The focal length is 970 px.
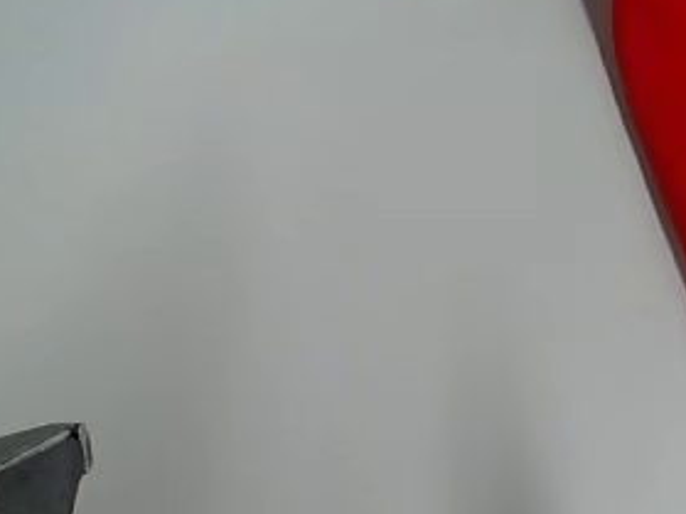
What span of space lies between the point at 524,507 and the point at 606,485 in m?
0.01

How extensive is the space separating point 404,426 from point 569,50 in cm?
9.4

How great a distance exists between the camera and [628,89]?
0.20 metres

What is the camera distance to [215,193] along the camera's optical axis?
0.18m

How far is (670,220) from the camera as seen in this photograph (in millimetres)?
192

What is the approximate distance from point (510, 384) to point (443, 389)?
0.038ft

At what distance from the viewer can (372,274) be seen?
0.565 ft

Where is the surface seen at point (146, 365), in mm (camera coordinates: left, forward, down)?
(32, 157, 18)

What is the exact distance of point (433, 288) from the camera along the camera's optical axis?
0.561ft

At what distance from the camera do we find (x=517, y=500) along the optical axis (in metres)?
0.15

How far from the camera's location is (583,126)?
19.1 centimetres

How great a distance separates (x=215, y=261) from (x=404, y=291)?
1.32 inches

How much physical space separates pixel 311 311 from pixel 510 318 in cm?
3.5

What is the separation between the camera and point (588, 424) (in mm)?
155

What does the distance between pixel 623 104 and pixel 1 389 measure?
0.13 meters

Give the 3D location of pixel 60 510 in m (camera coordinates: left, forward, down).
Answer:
(0.028, 0.094, 0.025)

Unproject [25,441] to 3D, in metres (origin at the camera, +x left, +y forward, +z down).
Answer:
(0.032, 0.095, 0.018)

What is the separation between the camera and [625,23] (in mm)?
219
